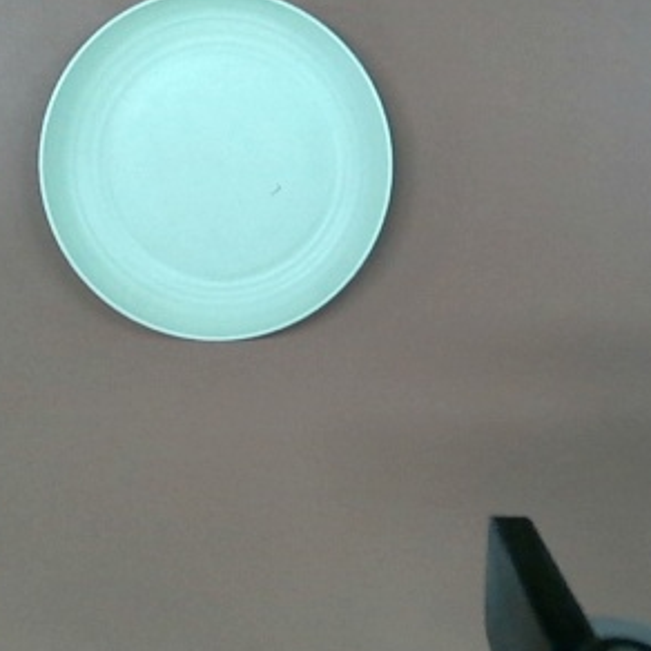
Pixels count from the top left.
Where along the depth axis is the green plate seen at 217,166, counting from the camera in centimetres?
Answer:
56.6 cm, roughly.
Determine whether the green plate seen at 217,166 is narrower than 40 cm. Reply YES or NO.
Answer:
YES
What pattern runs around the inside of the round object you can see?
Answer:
faint concentric rings
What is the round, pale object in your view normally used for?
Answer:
serving or holding food
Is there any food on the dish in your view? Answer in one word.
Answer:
No
